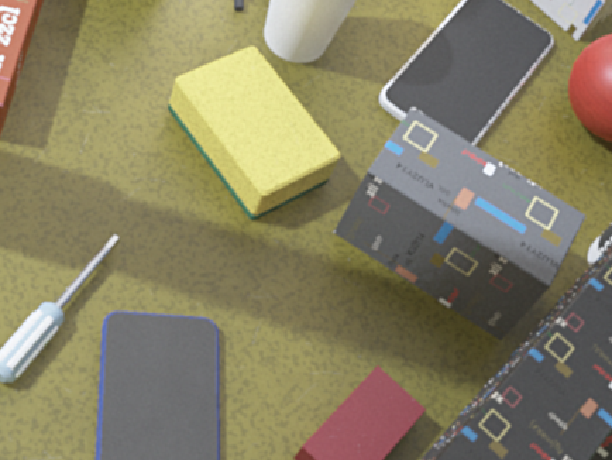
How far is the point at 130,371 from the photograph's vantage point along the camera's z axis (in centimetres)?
70.2

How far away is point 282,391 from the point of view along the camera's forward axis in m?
0.73

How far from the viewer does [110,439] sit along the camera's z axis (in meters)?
0.68

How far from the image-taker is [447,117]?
86.4cm

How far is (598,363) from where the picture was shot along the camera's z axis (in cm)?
56.5

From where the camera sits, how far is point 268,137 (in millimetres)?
780

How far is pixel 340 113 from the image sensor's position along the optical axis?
850 millimetres

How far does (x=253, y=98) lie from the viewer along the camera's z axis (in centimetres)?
79.3

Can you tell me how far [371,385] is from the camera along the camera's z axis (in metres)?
0.72
